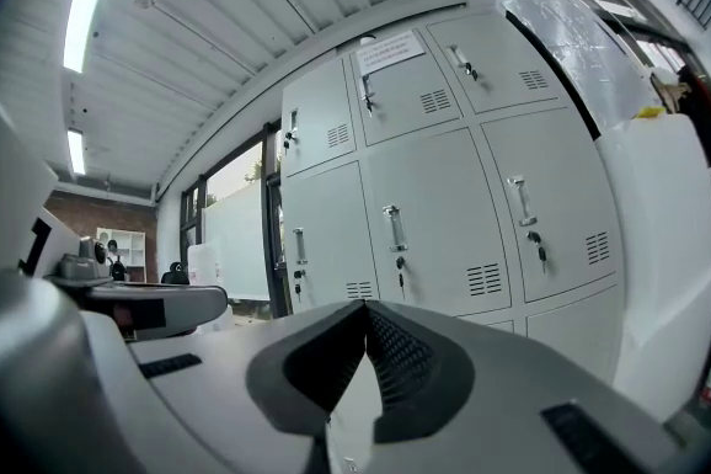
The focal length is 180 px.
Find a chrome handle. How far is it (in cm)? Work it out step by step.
Location: (391, 213)
Edges: (390, 206), (399, 249)
Apparent size = sqrt((399 - 390)**2 + (249 - 206)**2) = 44 px
Physical size ~ 10.5 cm
Depth = focal length * physical size / apparent size = 180 * 10.5 / 44 = 43.0 cm
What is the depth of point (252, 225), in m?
1.847
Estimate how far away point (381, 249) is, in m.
0.440
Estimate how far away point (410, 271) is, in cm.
40.8
